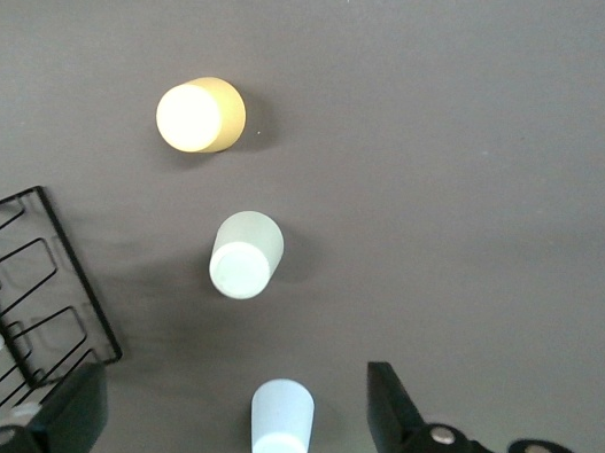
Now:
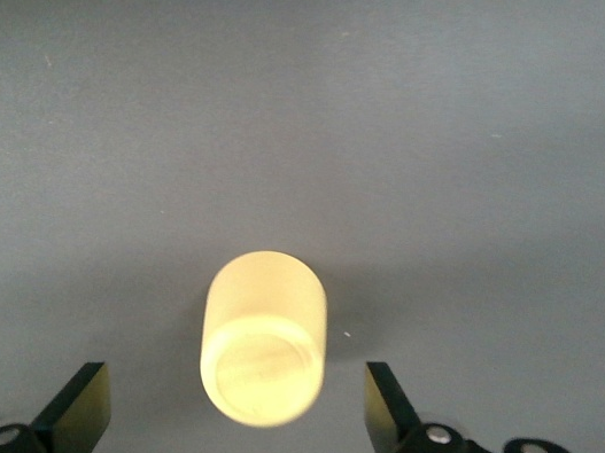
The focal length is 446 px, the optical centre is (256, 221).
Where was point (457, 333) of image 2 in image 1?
[327, 133]
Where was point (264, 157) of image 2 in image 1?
[204, 15]
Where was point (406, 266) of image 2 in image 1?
[293, 87]
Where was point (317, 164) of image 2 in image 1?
[237, 19]
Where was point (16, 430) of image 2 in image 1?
on the gripper
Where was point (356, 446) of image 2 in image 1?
[265, 210]
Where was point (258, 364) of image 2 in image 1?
[183, 109]
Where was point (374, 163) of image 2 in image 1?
[272, 18]
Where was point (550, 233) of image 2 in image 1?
[384, 66]
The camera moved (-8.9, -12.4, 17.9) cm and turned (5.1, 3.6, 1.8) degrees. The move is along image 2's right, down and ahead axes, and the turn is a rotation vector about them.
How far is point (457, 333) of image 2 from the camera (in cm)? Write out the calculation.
Same point in image 1: (327, 133)
Lens distortion: small
Corrected for the turn = (327, 133) rotated by (-5.1, -3.6, -1.8) degrees = (296, 172)
Disparity in x = 296 - 457 = -161 px
Pixels from centre = 296 - 256 = 40 px
Depth = (focal length * move right - pixels from centre * move ahead) / disparity = (446 * (-8.9) - 40 * 17.9) / (-161) = (-3969.4 - 716) / (-161) = -4685.4 / (-161) = 29.1 cm
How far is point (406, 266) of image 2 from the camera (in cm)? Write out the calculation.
Same point in image 1: (293, 87)
Lens distortion: small
Corrected for the turn = (293, 87) rotated by (-5.1, -3.6, -1.8) degrees = (261, 129)
Disparity in x = 261 - 406 = -145 px
Pixels from centre = 261 - 256 = 5 px
Depth = (focal length * move right - pixels from centre * move ahead) / disparity = (446 * (-8.9) - 5 * 17.9) / (-145) = (-3969.4 - 89.5) / (-145) = -4058.9 / (-145) = 28.0 cm
